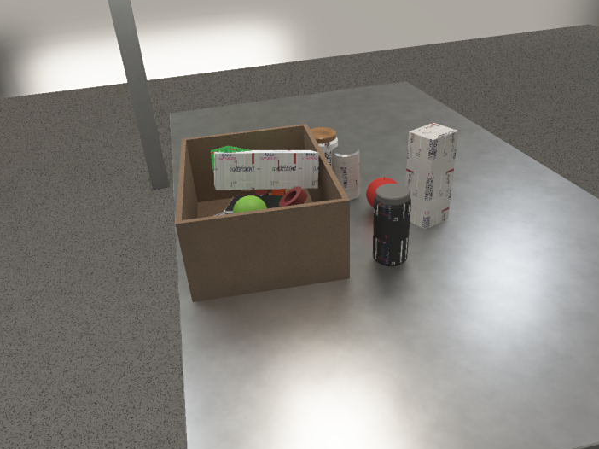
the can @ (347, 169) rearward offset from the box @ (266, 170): 6.9in
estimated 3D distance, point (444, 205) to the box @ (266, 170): 15.6in
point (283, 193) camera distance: 44.3in
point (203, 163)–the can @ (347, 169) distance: 13.6in
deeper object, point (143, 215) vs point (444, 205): point (143, 215)
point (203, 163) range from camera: 47.1in
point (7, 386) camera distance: 66.7in
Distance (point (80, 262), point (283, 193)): 62.4in
